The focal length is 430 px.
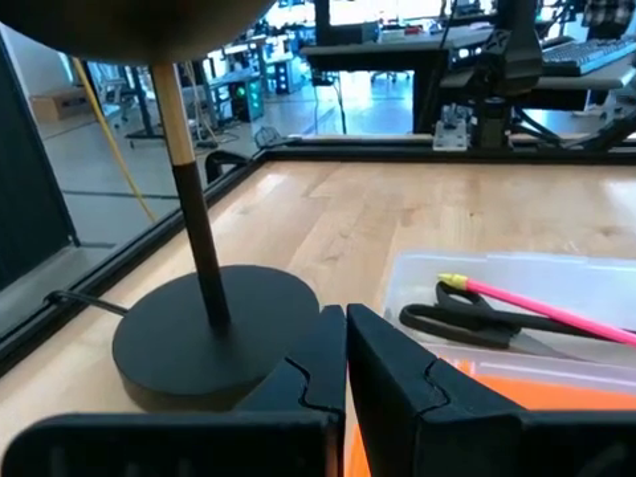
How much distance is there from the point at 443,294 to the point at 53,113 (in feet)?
15.731

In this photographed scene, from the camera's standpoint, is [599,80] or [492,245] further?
[599,80]

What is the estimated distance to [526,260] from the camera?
1.171 feet

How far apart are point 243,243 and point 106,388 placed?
22.4cm

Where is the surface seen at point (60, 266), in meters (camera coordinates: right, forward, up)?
(-1.331, 2.151, -0.147)

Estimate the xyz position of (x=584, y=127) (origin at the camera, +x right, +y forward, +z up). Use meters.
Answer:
(0.499, 0.817, 0.207)

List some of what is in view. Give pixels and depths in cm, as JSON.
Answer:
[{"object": "pink pen", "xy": [563, 318], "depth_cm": 30.2}]

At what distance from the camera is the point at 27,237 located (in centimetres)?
207.8

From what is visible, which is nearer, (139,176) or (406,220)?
(406,220)

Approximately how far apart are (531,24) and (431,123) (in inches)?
19.85

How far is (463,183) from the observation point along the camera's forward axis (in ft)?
1.971

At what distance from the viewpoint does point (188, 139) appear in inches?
10.11

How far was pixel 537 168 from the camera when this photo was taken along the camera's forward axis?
633mm

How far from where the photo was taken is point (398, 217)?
0.518m

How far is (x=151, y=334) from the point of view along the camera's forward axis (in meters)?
0.309

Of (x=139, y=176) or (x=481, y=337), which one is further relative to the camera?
(x=139, y=176)

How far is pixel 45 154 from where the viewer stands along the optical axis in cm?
220.0

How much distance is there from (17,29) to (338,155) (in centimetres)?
58.0
